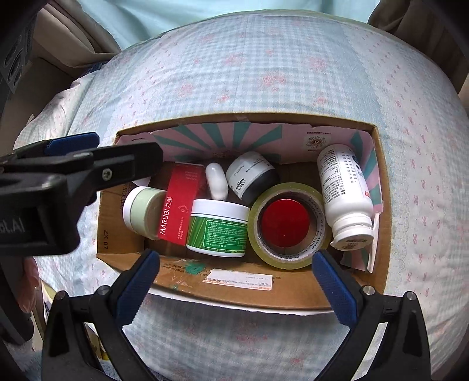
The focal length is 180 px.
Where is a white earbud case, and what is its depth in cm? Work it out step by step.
Position in the image: (216, 182)
Edge pixels: (207, 184), (226, 179)
Span in pixels = √((226 − 207)² + (184 − 179)²) = 20 px
Actual span ≈ 2.3 cm
Depth = focal length × actual span / span in pixels = 180 × 2.3 / 20 = 20.7 cm
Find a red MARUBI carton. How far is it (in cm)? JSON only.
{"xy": [180, 205], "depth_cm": 21.5}
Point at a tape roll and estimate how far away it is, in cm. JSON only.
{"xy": [288, 226], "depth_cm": 18.1}
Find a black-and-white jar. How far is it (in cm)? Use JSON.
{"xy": [249, 179], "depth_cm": 18.9}
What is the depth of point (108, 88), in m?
0.41
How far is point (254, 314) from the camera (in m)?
0.20
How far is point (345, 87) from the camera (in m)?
0.22
